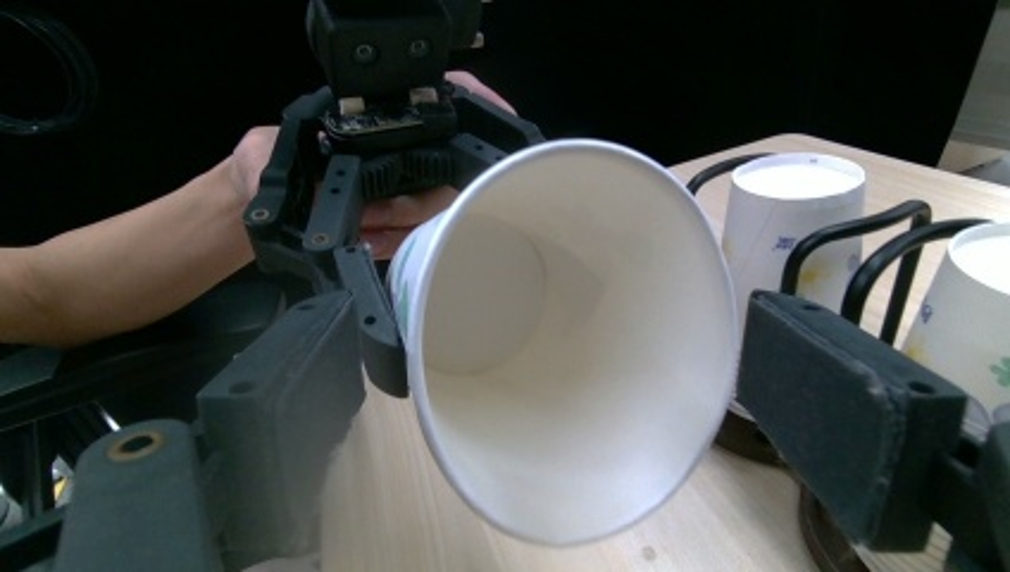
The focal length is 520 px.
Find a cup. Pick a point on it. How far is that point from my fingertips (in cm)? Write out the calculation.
Where the fingertips would meet: pixel (545, 315), depth ≈ 11.2 cm
Cup: pixel (563, 294), depth ≈ 15.2 cm
Forward = object depth - fingertip depth = 15.2 - 11.2 = 4.0 cm
Right of the fingertips ≈ 0.9 cm
Down from the fingertips ≈ -0.4 cm
Total distance = sqrt(forward^2 + right^2 + down^2) = sqrt(4.0^2 + 0.9^2 + (-0.4)^2) = 4.1 cm
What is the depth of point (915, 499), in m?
0.06
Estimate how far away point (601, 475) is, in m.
0.12
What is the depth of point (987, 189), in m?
0.45
